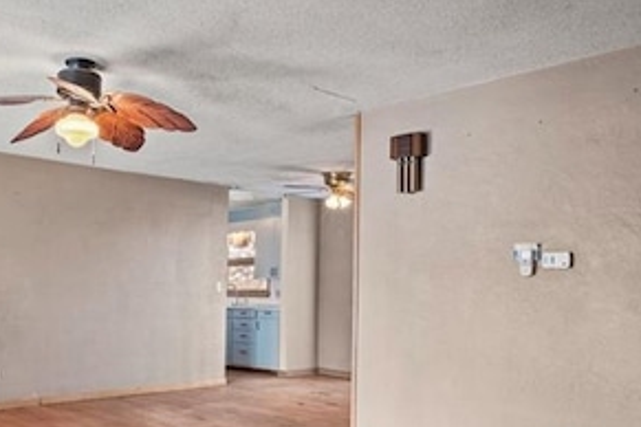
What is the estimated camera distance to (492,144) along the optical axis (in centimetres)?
397

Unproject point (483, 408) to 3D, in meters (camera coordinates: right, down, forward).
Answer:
(0.92, 1.15, 3.78)

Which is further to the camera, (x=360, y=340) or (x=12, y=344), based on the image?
(x=12, y=344)

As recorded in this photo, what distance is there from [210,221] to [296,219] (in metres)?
1.60

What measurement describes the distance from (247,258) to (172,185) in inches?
99.3

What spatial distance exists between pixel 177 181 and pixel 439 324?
428 centimetres

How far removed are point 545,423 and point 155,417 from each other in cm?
341

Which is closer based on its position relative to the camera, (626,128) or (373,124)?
(626,128)

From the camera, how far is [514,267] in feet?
12.4

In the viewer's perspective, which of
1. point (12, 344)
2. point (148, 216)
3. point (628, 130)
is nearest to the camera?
point (628, 130)

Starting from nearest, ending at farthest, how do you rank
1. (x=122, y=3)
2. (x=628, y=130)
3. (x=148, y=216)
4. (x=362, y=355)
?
(x=122, y=3), (x=628, y=130), (x=362, y=355), (x=148, y=216)

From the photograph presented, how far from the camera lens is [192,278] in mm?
7449

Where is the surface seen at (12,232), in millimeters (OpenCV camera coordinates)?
(-3000, 173, 5778)

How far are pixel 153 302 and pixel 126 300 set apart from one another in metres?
0.35

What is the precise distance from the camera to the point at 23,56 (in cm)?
335

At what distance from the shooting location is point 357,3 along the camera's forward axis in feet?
9.63

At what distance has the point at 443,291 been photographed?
403cm

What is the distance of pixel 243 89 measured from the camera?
407 centimetres

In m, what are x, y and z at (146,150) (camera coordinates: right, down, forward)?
(-1.65, -0.58, 5.85)

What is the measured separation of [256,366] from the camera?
349 inches

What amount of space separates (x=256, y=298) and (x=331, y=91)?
5.54 m

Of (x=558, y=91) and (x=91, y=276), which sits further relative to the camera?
(x=91, y=276)

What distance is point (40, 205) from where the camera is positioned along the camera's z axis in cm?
603
